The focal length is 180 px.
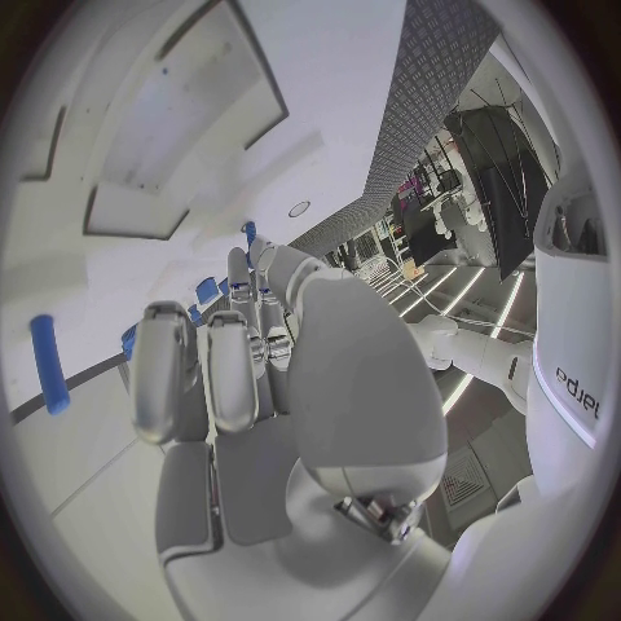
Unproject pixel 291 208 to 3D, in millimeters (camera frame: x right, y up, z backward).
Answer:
(-11, 73, -147)

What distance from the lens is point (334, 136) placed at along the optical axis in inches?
3.54

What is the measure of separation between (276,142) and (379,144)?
11.2cm

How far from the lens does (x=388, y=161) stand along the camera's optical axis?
0.160m

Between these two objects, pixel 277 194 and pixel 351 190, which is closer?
pixel 277 194

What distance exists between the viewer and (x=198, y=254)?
0.401 ft

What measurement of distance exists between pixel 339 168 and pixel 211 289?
0.159 meters

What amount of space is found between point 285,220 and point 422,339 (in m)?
0.421

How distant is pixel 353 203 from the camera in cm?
24.5

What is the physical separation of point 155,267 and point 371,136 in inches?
7.19

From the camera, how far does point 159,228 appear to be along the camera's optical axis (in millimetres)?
54

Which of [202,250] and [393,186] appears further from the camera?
[393,186]

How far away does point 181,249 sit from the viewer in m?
0.102

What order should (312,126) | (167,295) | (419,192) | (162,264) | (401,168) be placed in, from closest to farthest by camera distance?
(312,126)
(162,264)
(167,295)
(401,168)
(419,192)

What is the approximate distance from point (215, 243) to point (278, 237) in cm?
8.7

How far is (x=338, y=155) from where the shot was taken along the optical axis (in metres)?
0.112

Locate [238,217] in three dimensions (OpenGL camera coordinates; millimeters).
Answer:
(-47, 52, -112)

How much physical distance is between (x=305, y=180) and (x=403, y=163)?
0.544ft

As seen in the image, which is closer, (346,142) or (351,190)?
(346,142)

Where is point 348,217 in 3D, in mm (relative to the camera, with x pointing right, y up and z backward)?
(85, 141, -309)

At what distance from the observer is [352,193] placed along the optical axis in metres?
0.201

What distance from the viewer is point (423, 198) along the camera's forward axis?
176.7 centimetres

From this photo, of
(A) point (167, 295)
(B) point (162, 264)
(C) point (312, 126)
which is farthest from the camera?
(A) point (167, 295)
